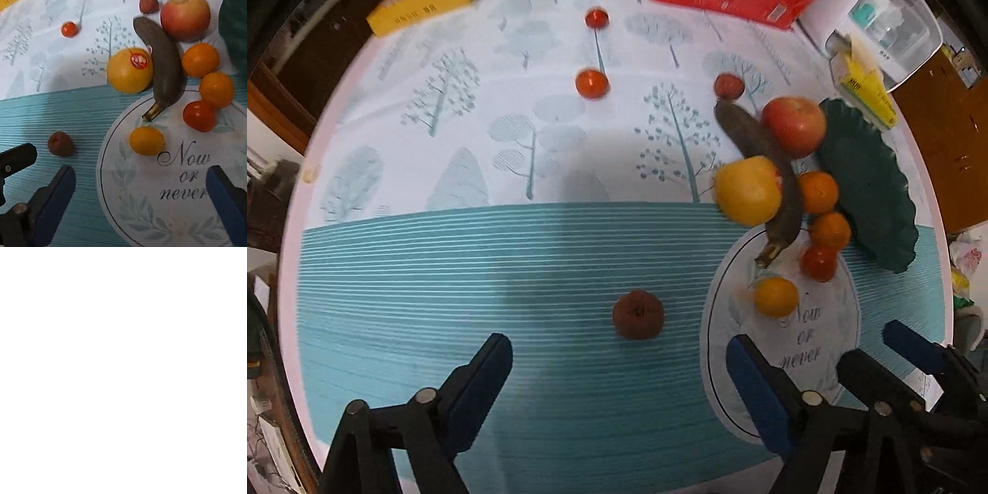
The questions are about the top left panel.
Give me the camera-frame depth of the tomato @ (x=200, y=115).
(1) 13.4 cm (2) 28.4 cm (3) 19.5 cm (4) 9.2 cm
(3)
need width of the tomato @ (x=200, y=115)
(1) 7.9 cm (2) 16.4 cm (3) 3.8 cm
(3)
